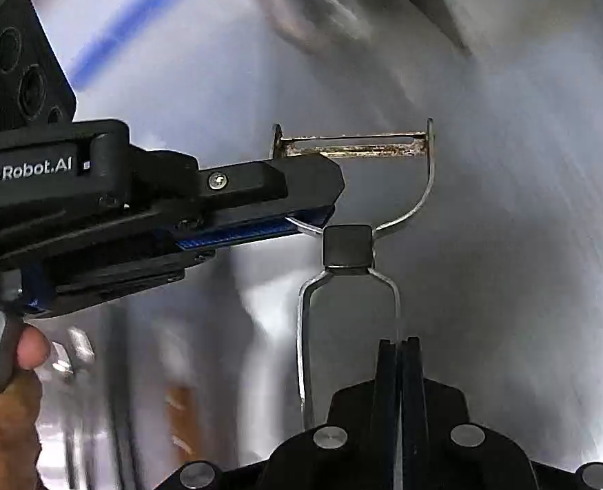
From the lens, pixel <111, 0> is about 47.4 centimetres away.
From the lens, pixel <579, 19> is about 23.4 centimetres away.
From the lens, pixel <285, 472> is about 7.3 centimetres away.
